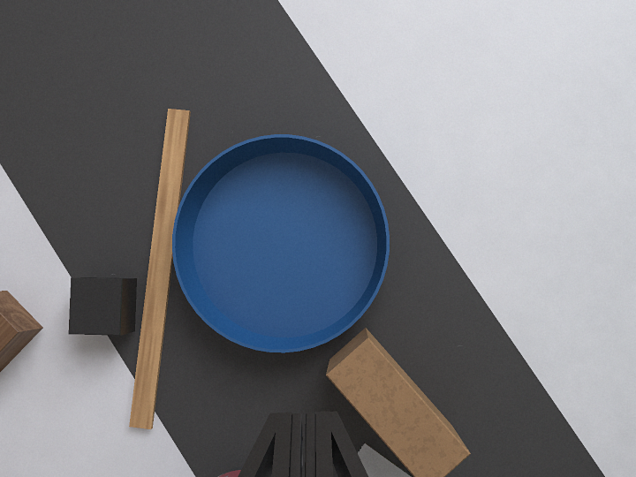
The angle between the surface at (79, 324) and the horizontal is 0°.
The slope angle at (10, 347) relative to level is 89°.
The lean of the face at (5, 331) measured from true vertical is 90°.
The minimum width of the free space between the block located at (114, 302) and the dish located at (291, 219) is 3.6 centimeters.
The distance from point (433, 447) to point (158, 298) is 20.7 centimeters.
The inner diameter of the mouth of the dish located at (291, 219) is 13.8 centimeters.
